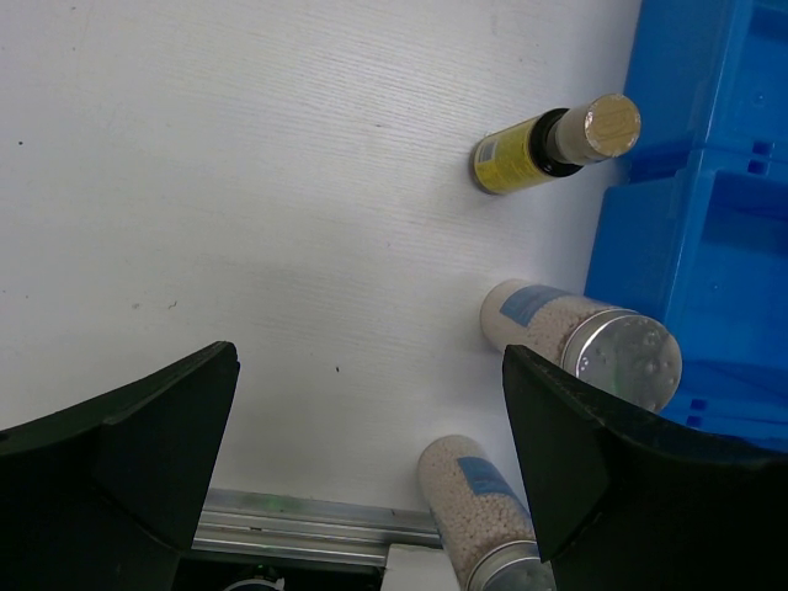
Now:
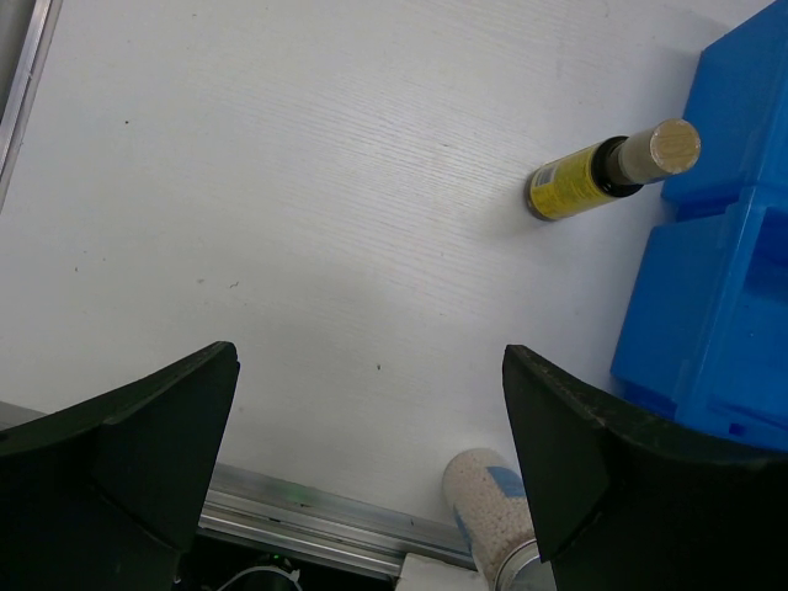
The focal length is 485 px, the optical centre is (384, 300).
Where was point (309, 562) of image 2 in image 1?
[294, 567]
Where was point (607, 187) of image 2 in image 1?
[547, 168]
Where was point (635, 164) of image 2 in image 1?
[572, 146]
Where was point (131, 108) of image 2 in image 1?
[22, 126]
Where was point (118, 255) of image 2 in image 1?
[42, 290]
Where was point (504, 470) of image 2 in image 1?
[476, 461]
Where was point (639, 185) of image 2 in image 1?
[579, 166]
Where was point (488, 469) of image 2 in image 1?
[458, 462]
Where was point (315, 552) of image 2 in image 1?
[300, 555]
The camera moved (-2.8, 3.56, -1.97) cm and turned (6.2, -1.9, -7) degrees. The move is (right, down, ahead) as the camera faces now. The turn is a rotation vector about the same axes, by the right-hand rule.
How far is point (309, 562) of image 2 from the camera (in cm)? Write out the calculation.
In image 1: (294, 567)
Lens distortion: small
Without the rotation = (294, 567) rotated by (-6.2, 1.9, 7) degrees = (268, 624)
Disparity in y = 624 − 562 = 62 px
Pixels from centre = 624 − 300 = 324 px
Depth = (focal length × move down − pixels from centre × move ahead) ÷ disparity = (485 × 3.56 − 324 × (-1.97)) ÷ 62 = (1726.6 − (-638.28)) ÷ 62 = 2364.88 ÷ 62 = 38.1 cm
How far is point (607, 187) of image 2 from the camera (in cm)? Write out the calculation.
In image 1: (547, 168)
Lens distortion: small
Without the rotation = (547, 168) rotated by (-6.2, 1.9, 7) degrees = (573, 243)
Disparity in y = 243 − 187 = 56 px
Pixels from centre = 243 − 300 = -57 px
Depth = (focal length × move down − pixels from centre × move ahead) ÷ disparity = (485 × 3.56 − (-57) × (-1.97)) ÷ 56 = (1726.6 − 112.29) ÷ 56 = 1614.31 ÷ 56 = 28.8 cm
